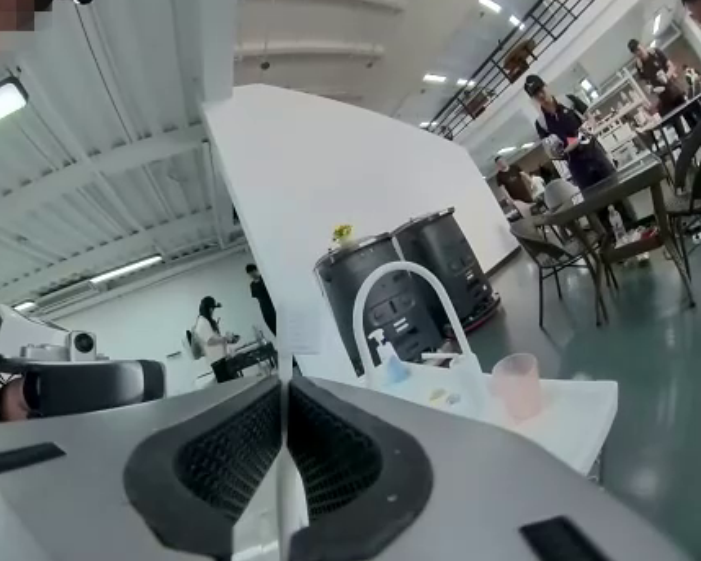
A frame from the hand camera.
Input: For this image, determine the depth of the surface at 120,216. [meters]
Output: roughly 2.08 m
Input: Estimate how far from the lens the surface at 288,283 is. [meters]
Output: roughly 1.30 m
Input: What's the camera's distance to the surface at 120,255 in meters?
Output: roughly 2.58 m
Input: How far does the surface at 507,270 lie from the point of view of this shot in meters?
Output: roughly 3.16 m
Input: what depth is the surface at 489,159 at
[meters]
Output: roughly 6.79 m
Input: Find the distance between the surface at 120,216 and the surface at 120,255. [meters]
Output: roughly 0.87 m
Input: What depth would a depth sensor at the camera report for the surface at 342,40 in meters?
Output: roughly 4.41 m
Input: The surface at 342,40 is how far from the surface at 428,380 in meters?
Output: roughly 7.00 m
